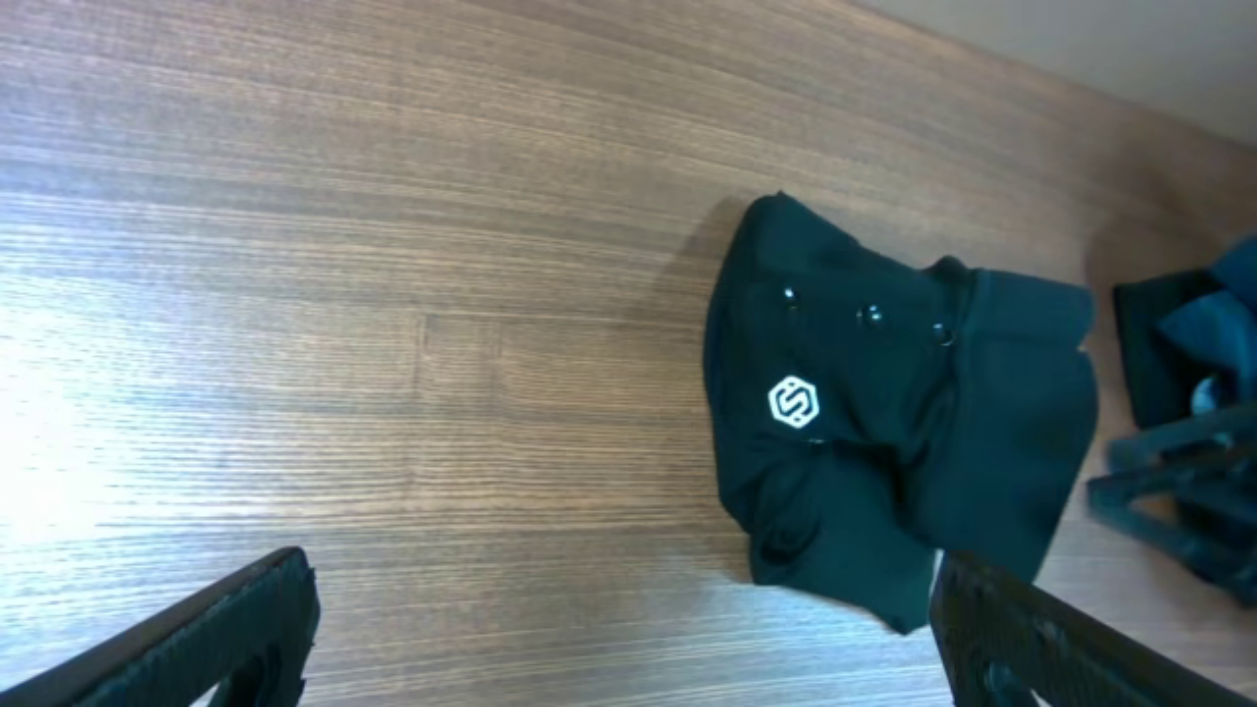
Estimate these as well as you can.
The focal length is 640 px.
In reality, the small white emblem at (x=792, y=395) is 2.4 centimetres wide.
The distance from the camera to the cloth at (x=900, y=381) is 30.9 centimetres.
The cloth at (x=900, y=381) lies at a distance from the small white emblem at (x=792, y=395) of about 5.2 centimetres.
